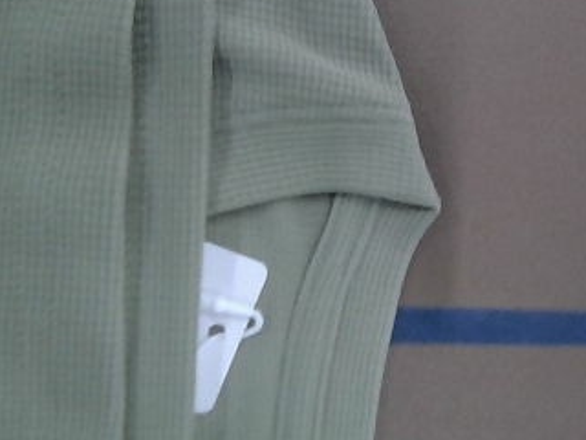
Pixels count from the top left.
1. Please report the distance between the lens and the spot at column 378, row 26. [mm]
201
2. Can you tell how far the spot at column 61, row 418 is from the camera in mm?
207
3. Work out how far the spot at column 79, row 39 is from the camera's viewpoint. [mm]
197
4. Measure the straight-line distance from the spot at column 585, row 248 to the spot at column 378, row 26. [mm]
80
